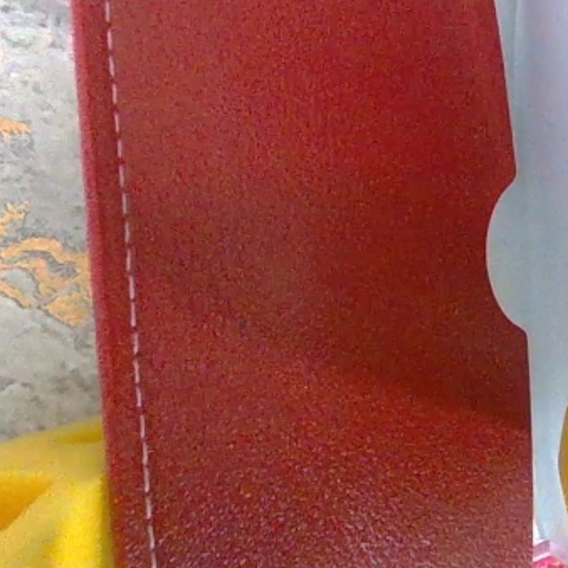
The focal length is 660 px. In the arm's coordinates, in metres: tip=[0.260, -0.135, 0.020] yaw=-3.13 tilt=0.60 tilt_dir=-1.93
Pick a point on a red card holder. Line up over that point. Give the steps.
Red card holder: at (293, 113)
Going straight down, the gripper lands at: (368, 439)
Gap right in the picture ≈ -0.014 m
Gap up in the picture ≈ 0.042 m
Picture right, in the arm's axes = (cos(yaw), sin(yaw)) = (cos(-3.13), sin(-3.13)) = (-1.000, -0.012)
Picture up, in the arm's axes = (-sin(yaw), cos(yaw)) = (0.012, -1.000)
Move = gap right × picture right + gap up × picture up = -0.014 × (-1.000, -0.012) + 0.042 × (0.012, -1.000) = (0.015, -0.042) m
Target = tip + move = (0.260, -0.135) + (0.015, -0.042) = (0.275, -0.177) m
Distance to move = √(0.015² + (-0.042)²) = 0.045 m
Lined up already (within 0.02 m)? 0.045 ≥ 0.02, so no
